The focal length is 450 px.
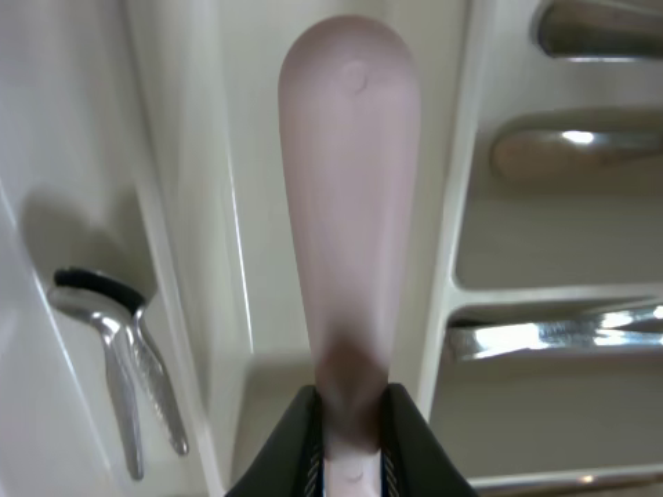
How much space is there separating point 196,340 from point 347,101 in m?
0.125

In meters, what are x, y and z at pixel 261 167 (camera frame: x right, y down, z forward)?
(-0.024, -0.029, 0.160)

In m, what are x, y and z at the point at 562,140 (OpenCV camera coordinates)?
(0.084, -0.039, 0.158)

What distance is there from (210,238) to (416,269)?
81mm

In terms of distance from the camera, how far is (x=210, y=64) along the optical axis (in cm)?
14.4

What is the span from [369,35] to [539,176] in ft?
0.393

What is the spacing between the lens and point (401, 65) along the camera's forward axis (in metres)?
0.069

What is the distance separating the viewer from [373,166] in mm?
72

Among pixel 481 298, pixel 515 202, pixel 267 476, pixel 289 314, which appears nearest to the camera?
pixel 267 476

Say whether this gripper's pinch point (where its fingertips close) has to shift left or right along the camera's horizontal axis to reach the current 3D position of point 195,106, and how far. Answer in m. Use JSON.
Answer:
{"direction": "left", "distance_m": 0.049}

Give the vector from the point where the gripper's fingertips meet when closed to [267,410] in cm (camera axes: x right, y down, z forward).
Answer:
(-3.5, 4.3, 11.9)

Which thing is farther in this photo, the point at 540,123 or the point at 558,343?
the point at 558,343

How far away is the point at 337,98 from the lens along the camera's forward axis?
68 millimetres

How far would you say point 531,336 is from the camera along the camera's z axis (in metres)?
0.204

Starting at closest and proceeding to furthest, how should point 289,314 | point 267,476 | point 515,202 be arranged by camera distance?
1. point 267,476
2. point 515,202
3. point 289,314

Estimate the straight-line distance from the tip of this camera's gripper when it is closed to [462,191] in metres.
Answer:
0.067

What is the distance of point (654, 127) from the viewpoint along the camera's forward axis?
0.158 m

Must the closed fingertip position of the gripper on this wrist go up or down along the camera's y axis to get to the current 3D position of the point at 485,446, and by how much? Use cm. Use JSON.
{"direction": "down", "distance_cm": 5.6}

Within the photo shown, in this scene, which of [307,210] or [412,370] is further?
[412,370]

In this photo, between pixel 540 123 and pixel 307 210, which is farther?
pixel 540 123

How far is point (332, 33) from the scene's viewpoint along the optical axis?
0.224 ft

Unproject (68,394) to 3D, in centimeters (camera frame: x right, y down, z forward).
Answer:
(-12.0, 6.7, 21.1)

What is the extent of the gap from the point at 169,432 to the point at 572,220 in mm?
212

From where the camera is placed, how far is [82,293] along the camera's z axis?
0.163 metres

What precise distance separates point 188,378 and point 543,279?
12.4 centimetres

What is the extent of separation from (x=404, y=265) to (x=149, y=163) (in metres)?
0.114

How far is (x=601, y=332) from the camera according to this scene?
205 mm
